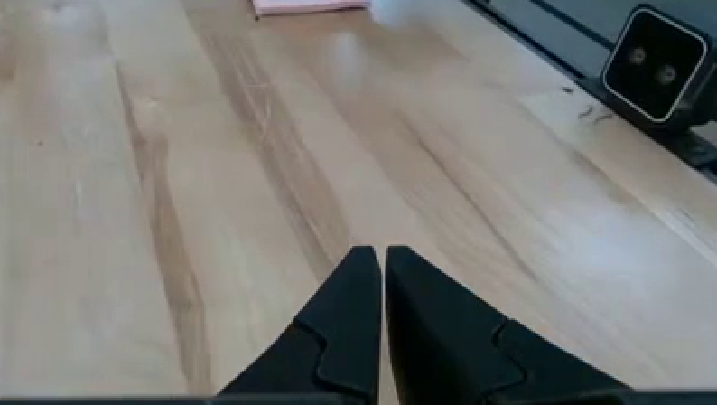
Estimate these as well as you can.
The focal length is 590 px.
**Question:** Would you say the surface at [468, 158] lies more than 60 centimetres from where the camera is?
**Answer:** No.

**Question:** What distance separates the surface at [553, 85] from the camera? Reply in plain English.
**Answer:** 31.7 centimetres, roughly.

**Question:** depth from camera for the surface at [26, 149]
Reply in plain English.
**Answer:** The depth is 22.7 centimetres.

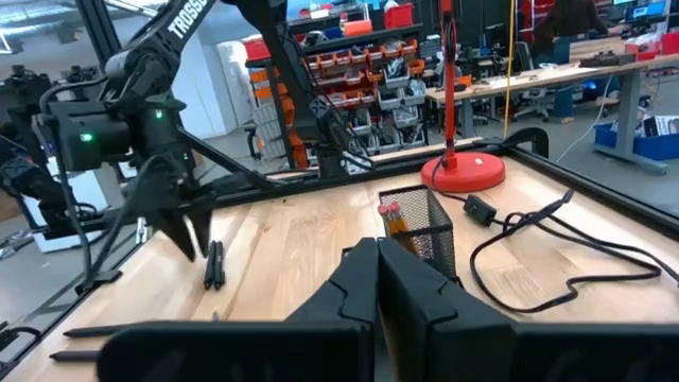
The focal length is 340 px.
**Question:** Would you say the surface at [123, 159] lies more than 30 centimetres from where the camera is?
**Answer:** Yes.

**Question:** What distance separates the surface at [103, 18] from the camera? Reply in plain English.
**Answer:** 59.2 centimetres, roughly.

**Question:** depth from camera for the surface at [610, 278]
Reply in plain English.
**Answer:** The depth is 32.6 centimetres.

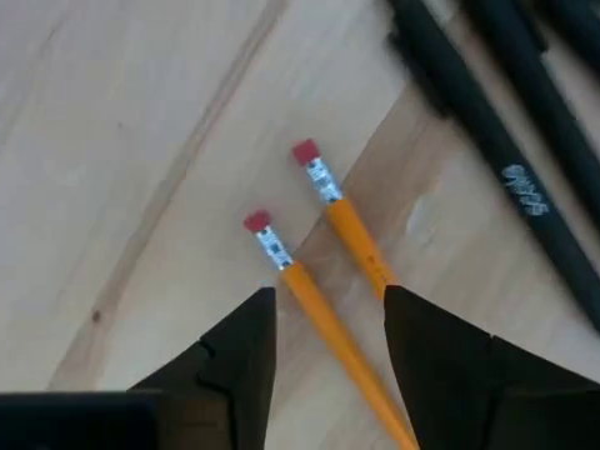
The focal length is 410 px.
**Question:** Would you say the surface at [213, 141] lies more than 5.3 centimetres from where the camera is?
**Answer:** Yes.

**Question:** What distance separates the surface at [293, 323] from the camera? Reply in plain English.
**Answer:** 13.2 centimetres, roughly.

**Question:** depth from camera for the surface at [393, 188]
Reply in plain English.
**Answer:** The depth is 12.6 centimetres.

